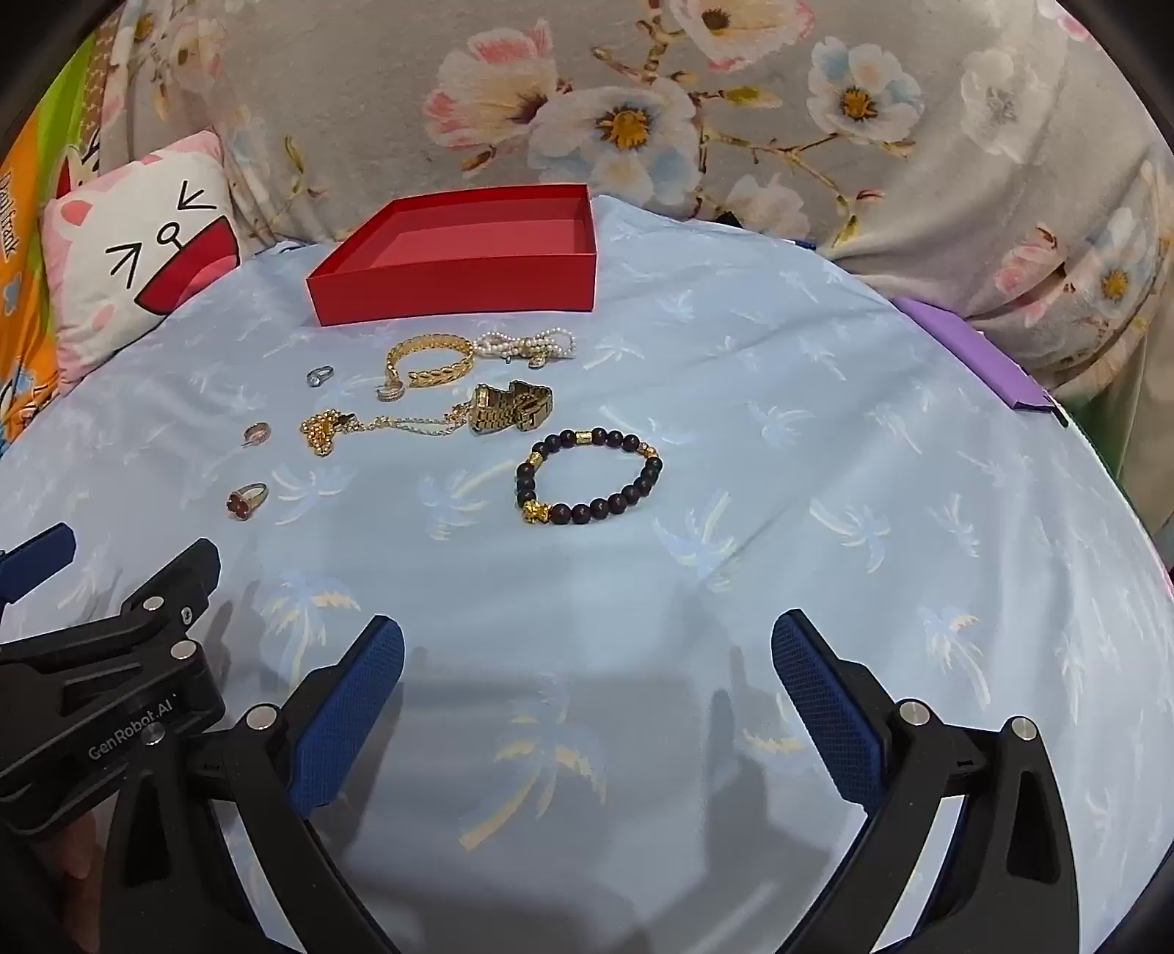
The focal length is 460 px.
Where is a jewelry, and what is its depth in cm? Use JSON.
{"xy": [536, 511], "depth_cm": 18.0}
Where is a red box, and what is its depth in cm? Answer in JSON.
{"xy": [462, 236], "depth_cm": 44.6}
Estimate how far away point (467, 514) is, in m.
0.183
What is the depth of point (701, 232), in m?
0.465
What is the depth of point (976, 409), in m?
0.309
